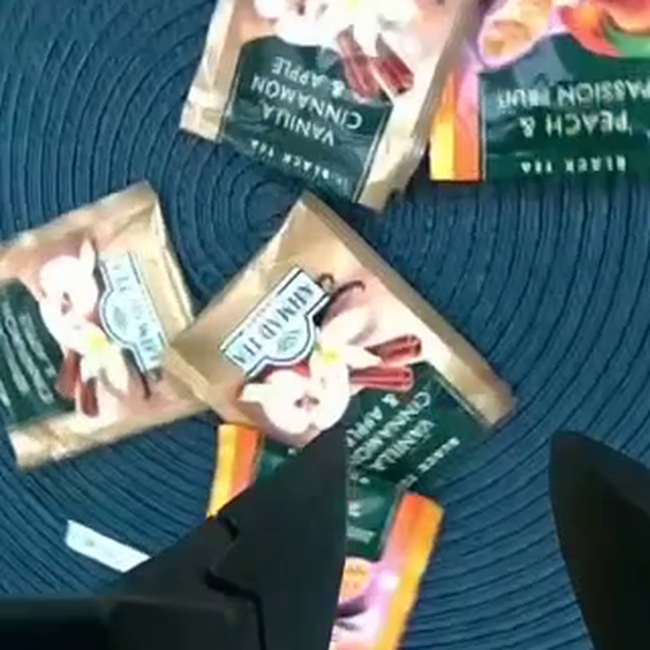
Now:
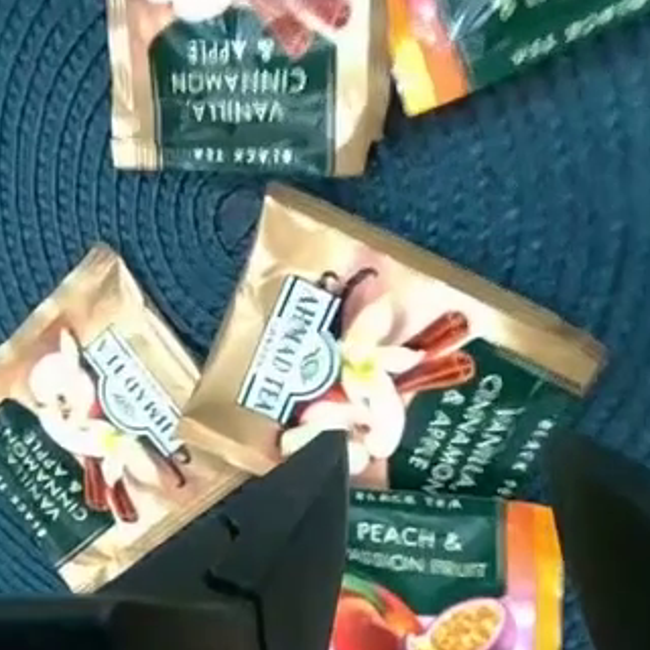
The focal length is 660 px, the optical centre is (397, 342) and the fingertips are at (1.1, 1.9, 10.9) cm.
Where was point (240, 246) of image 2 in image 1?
[261, 227]
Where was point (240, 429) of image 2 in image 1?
[213, 370]
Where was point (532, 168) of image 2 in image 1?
[509, 250]
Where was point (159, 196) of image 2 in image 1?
[208, 162]
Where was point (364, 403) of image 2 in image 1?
[321, 382]
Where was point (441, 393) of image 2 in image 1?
[383, 393]
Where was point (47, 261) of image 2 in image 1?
[90, 177]
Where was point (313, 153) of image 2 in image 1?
[347, 179]
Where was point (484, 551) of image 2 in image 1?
[376, 523]
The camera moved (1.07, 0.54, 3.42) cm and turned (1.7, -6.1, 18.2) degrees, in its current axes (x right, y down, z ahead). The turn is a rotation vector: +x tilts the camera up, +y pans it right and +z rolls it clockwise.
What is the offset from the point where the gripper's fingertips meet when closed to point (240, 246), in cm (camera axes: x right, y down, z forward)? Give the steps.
Match in image 1: (261, 227)
Lens distortion: small
Without the rotation = (261, 227) rotated by (-1.7, 6.1, -18.2) degrees = (307, 285)
Disparity in x = 307 - 240 = 67 px
Pixels from centre = 307 - 397 = -90 px
Depth = (focal length * move right - pixels from centre * move ahead) / disparity = (660 * 1.07 - (-90) * 3.42) / 67 = (706.2 - (-307.8)) / 67 = 1014 / 67 = 15.1 cm
Right of the camera = (x - centre x) * depth / focal length = (240 - 397) * 15.1 / 660 = -3.6 cm
Down from the camera = (y - centre y) * depth / focal length = (246 - 342) * 15.1 / 660 = -2.2 cm
Offset = (right, down, depth) - fingertips = (-3.6, -2.2, 15.1) - (1.1, 1.9, 10.9) = (-4.7, -4.1, 4.2) cm
Between the fingers? no
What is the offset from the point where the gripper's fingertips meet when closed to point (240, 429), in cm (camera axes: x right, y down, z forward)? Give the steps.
Match in image 1: (213, 370)
Lens distortion: small
Without the rotation = (213, 370) rotated by (-1.7, 6.1, -18.2) degrees = (306, 433)
Disparity in x = 306 - 240 = 66 px
Pixels from centre = 306 - 397 = -91 px
Depth = (focal length * move right - pixels from centre * move ahead) / disparity = (660 * 1.07 - (-91) * 3.42) / 66 = (706.2 - (-311.22)) / 66 = 1017.42 / 66 = 15.4 cm
Right of the camera = (x - centre x) * depth / focal length = (240 - 397) * 15.4 / 660 = -3.7 cm
Down from the camera = (y - centre y) * depth / focal length = (429 - 342) * 15.4 / 660 = 2.0 cm
Offset = (right, down, depth) - fingertips = (-3.7, 2.0, 15.4) - (1.1, 1.9, 10.9) = (-4.8, 0.1, 4.5) cm
Between the fingers? no
